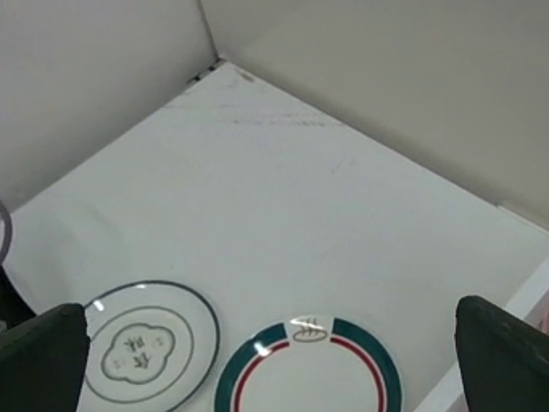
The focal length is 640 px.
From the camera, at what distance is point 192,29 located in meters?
0.985

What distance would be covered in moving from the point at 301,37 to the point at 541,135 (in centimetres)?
33.6

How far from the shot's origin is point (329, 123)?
0.850m

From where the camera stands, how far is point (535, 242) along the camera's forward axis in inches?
26.38

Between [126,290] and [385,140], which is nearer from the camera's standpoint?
[126,290]

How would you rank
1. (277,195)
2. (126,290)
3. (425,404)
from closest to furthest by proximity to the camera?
(425,404) < (126,290) < (277,195)

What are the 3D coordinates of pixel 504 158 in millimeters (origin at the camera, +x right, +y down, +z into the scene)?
(243, -50, 665)

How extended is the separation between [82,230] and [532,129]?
0.538 meters

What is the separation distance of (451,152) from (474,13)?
18.9 centimetres

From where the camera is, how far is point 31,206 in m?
0.856

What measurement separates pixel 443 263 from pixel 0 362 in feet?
2.010

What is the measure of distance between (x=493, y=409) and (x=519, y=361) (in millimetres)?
19

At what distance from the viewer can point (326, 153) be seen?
2.670 ft

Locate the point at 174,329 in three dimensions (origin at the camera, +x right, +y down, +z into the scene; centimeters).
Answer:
(-10.6, 13.1, 67.7)

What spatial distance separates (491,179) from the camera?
2.308 ft

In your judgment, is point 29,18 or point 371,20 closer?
point 371,20

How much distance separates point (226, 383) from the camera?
0.618 meters

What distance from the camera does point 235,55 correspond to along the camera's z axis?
3.197 feet

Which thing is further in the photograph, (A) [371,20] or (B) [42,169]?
(B) [42,169]

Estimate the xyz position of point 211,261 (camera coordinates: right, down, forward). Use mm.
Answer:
(-72, 64, 733)

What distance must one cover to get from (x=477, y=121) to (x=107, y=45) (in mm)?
520

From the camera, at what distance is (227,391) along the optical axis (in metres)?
0.613

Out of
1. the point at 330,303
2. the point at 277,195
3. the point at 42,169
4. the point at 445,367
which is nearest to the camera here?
the point at 445,367
